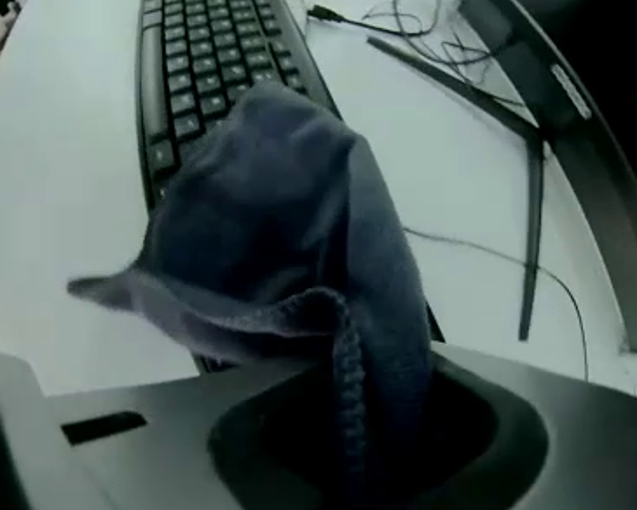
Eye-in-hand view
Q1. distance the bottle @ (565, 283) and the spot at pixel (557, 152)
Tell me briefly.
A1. I can't tell, because I don't see any bottle.

Q2. Do you have the keyboard in sight?
A2. yes

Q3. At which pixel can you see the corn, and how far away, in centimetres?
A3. I can't spot any corn.

